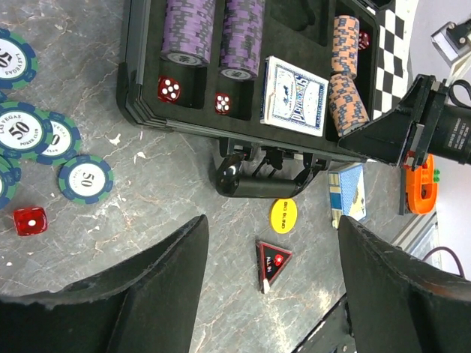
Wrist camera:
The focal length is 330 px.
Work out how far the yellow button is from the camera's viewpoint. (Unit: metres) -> about 0.424 meters
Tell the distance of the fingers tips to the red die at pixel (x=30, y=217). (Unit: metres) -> about 0.189 meters
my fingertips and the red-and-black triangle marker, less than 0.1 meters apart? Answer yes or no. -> no
